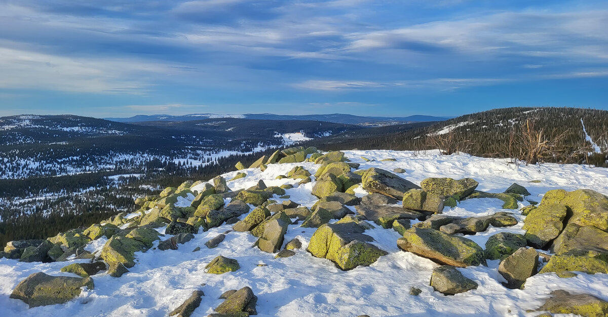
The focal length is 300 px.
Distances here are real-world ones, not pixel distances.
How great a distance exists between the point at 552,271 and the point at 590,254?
1400mm

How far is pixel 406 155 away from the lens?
34969 millimetres

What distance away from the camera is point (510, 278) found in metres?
8.26

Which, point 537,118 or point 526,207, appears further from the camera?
point 537,118

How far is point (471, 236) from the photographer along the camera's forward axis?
1131 centimetres

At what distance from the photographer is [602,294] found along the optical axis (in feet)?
21.9

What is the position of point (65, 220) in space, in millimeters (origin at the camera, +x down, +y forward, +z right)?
(13079, 63656, -50757)

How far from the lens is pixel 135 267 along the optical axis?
1104cm

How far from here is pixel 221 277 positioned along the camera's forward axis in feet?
32.2

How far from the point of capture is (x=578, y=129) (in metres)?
61.3

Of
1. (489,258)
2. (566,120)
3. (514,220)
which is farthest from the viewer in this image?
(566,120)

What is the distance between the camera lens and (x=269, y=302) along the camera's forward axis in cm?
827

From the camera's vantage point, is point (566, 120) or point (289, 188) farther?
point (566, 120)

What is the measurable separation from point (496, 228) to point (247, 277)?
386 inches

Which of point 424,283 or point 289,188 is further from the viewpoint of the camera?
point 289,188

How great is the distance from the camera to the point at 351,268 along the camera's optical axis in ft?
32.8

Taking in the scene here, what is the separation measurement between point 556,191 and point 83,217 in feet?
252

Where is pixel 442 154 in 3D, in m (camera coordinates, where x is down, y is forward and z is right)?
(-0.46, 36.47, 16.81)

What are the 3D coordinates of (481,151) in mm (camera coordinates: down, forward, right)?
(-1344, 54812, 32397)

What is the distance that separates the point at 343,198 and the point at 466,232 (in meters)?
6.68

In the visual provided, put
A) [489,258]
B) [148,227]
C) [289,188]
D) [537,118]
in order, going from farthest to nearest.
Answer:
1. [537,118]
2. [289,188]
3. [148,227]
4. [489,258]

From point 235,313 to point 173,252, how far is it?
20.8ft

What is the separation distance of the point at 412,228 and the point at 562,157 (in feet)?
103
